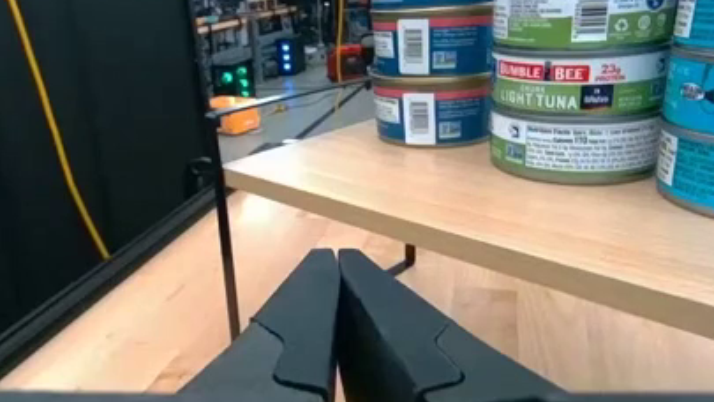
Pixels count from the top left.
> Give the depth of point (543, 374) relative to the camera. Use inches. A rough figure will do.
About 15 inches
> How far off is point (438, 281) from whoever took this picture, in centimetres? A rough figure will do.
About 49 centimetres
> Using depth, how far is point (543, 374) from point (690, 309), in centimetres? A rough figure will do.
About 19 centimetres
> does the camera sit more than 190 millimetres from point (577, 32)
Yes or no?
Yes
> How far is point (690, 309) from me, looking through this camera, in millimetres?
About 203 millimetres
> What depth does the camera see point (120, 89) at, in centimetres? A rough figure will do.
About 173 centimetres
